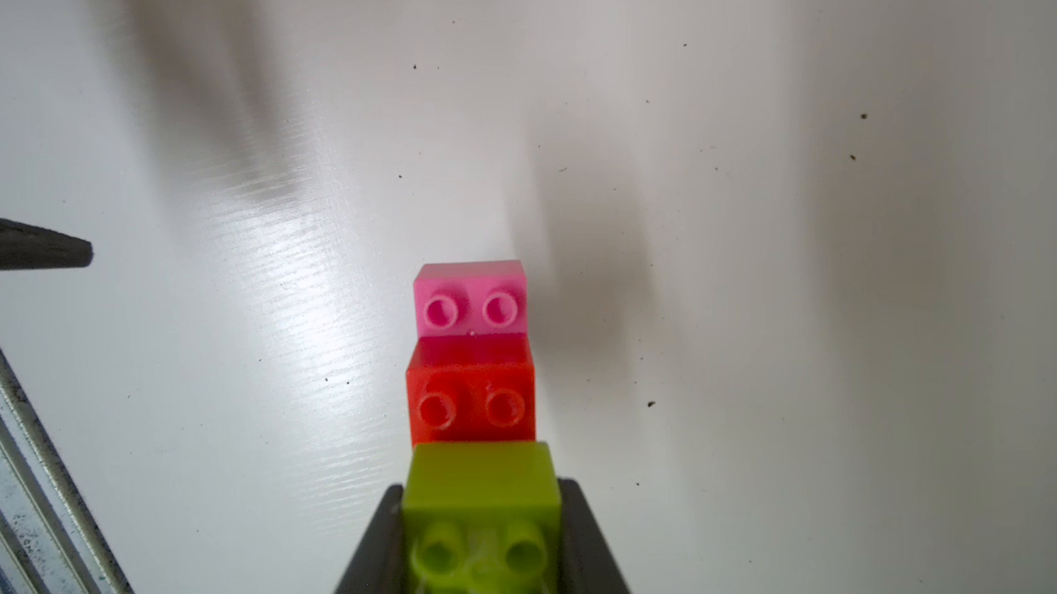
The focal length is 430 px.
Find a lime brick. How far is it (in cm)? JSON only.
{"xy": [484, 500], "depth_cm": 7.9}
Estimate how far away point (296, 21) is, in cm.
18.7
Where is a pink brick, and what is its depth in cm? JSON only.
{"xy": [471, 299], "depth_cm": 11.2}
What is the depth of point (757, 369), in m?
0.228
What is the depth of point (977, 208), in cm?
21.0
